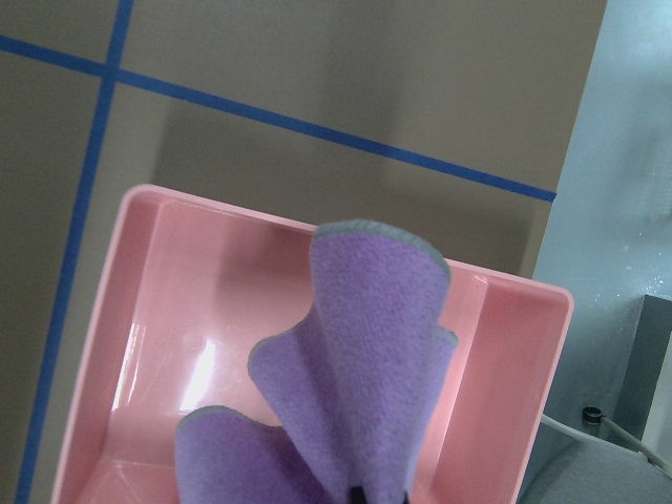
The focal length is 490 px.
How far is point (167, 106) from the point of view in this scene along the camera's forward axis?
37.3cm

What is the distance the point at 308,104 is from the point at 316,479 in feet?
0.984

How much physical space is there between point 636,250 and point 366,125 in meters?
1.388

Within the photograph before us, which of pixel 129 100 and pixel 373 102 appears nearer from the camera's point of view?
pixel 129 100

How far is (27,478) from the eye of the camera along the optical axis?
38.7 centimetres

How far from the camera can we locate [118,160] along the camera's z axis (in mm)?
370

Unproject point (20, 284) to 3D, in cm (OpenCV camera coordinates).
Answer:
(-24.0, 2.5, 36.6)

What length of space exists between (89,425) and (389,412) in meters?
0.268

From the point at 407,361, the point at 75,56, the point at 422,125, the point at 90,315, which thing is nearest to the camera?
the point at 407,361

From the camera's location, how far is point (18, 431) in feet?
1.246

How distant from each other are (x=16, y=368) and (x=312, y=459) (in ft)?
1.041

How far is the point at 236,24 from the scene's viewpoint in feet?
1.234

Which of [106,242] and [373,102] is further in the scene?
[373,102]

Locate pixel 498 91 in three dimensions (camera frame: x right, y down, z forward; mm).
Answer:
(143, -141, 432)

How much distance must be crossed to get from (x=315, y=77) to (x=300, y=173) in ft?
0.258

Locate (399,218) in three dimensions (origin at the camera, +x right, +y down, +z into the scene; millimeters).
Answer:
(55, -28, 427)

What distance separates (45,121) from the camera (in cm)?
35.5

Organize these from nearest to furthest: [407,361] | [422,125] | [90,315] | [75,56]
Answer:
[407,361]
[75,56]
[90,315]
[422,125]

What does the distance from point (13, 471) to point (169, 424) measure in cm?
12.4

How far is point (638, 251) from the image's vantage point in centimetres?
147.6

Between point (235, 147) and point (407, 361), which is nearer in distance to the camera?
point (407, 361)

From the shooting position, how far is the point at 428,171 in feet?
1.402

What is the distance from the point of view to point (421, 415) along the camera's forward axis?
0.159m
